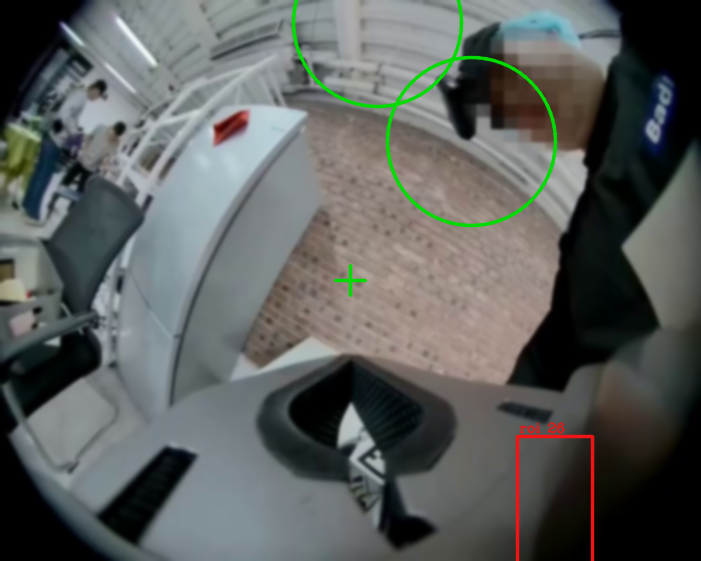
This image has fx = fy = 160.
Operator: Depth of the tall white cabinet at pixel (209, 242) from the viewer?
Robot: Close to 0.385m.
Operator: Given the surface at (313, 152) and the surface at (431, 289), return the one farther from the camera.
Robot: I'd go with the surface at (313, 152).
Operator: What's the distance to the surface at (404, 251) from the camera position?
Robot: I'd estimate 0.946m.
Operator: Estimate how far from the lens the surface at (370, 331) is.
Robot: The surface at (370, 331) sits about 0.911m away.
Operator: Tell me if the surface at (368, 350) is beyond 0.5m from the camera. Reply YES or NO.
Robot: YES
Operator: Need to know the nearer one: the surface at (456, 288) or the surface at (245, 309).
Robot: Going with the surface at (245, 309).
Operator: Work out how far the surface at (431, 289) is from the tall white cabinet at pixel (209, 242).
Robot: I'd say 1.037m.
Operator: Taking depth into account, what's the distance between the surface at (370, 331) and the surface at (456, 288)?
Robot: Roughly 0.578m.
